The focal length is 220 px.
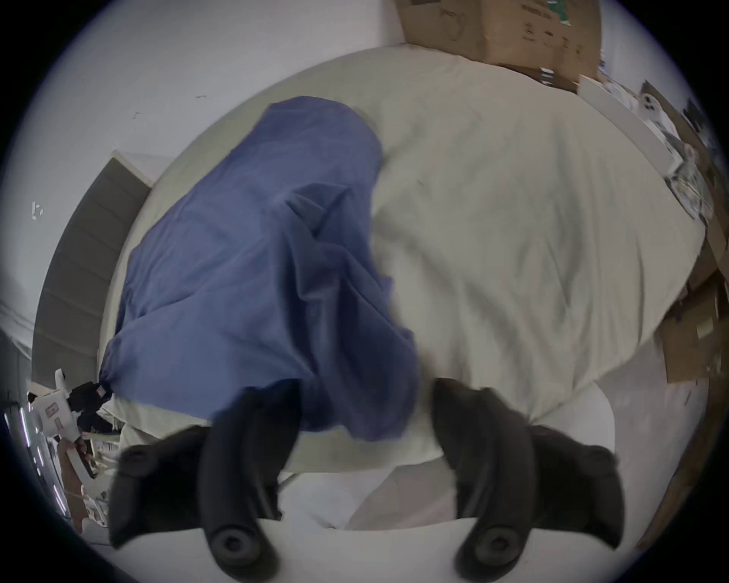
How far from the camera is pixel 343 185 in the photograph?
188mm

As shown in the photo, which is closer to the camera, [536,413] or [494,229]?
[536,413]

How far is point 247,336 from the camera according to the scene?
0.170 m

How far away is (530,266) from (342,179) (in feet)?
0.590

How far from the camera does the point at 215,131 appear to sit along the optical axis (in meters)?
0.505

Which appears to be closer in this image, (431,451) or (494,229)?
(431,451)

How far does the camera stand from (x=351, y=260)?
16.2 centimetres

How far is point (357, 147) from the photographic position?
208 millimetres

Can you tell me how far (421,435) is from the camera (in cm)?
11.2

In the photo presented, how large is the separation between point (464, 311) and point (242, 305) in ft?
0.600

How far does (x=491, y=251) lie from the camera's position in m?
0.126

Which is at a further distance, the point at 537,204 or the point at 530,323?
the point at 537,204

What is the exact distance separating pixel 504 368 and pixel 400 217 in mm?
124

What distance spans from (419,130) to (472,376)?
235 mm

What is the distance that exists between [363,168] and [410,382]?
19.6 centimetres

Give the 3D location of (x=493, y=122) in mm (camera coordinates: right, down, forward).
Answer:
(151, -199, 169)

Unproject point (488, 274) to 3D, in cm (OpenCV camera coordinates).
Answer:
(7.8, -1.1, 12.2)

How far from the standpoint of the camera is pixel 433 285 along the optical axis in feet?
0.425

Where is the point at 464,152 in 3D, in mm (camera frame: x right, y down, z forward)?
(94, -131, 161)

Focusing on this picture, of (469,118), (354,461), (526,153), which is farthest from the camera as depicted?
(469,118)

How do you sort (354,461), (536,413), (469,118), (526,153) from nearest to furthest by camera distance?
(536,413) < (354,461) < (526,153) < (469,118)

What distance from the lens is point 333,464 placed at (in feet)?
0.389
